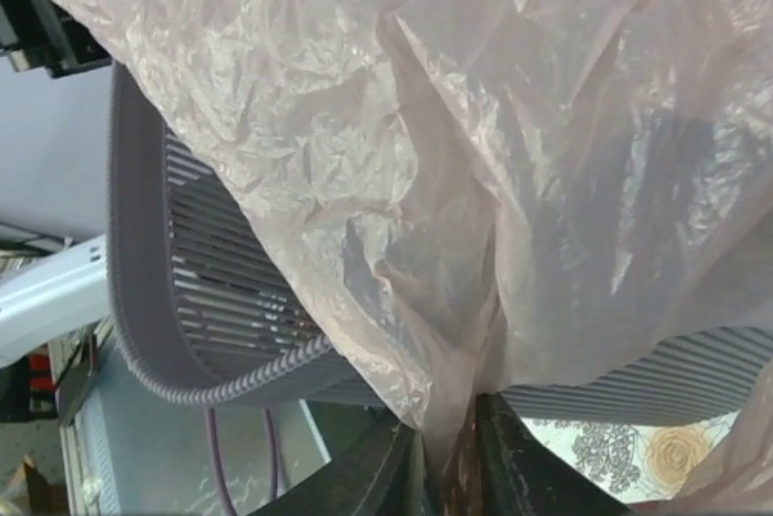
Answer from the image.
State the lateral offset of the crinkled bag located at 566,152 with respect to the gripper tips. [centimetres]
right: 2.0
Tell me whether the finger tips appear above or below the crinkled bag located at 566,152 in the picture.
below
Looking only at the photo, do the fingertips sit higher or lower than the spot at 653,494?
higher
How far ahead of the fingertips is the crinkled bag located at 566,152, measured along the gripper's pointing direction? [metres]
0.011
